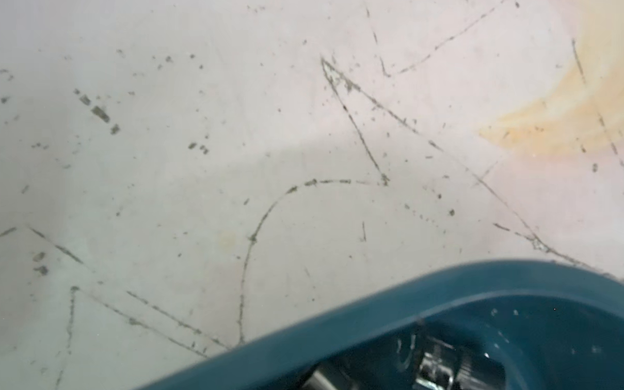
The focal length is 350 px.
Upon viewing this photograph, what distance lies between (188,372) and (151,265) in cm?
7.8

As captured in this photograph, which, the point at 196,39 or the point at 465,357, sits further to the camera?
the point at 196,39

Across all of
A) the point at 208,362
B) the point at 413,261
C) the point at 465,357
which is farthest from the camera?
the point at 413,261

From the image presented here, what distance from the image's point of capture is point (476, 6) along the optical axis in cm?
13.6

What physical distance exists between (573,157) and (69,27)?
189 millimetres

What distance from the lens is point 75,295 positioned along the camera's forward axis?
123 millimetres

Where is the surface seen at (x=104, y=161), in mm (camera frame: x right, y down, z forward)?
(-67, -10, 131)

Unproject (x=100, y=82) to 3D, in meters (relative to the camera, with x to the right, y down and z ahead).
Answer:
(-0.070, -0.036, 0.137)

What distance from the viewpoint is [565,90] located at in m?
0.13

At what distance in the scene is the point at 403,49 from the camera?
5.25 inches

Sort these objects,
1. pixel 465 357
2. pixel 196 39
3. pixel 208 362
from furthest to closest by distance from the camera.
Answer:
pixel 196 39
pixel 465 357
pixel 208 362

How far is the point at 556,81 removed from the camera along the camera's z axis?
128 millimetres

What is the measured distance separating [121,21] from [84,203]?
62mm

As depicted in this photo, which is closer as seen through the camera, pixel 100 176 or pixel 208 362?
pixel 208 362

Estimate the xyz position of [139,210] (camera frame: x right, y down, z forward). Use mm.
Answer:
(-55, 5, 127)

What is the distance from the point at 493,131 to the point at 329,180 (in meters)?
0.07

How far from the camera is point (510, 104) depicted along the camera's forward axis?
127 millimetres

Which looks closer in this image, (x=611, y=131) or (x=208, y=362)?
(x=208, y=362)

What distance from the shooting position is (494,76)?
129mm

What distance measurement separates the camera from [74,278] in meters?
0.12

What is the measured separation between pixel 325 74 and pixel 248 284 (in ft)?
0.25

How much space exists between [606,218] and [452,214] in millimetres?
62

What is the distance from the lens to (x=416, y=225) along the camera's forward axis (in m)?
0.12
